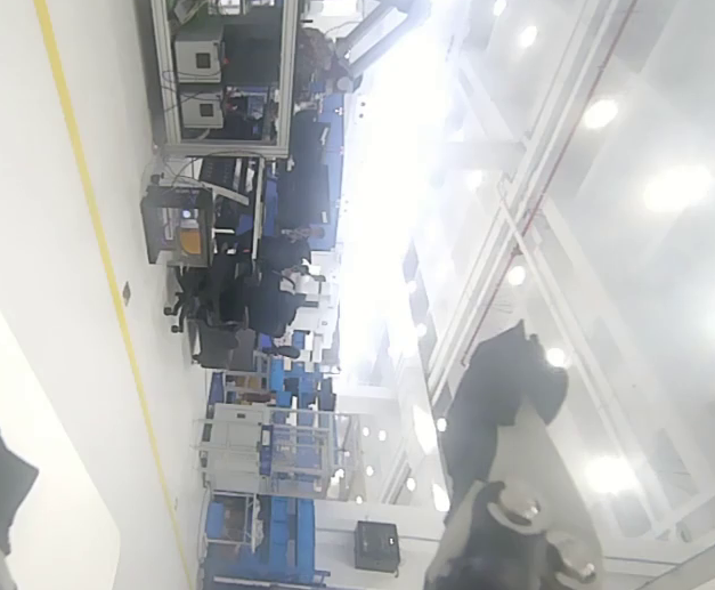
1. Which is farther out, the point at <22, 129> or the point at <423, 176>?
the point at <423, 176>
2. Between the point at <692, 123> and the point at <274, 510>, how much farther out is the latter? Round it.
~145 cm
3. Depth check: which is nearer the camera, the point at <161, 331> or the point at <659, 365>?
the point at <161, 331>
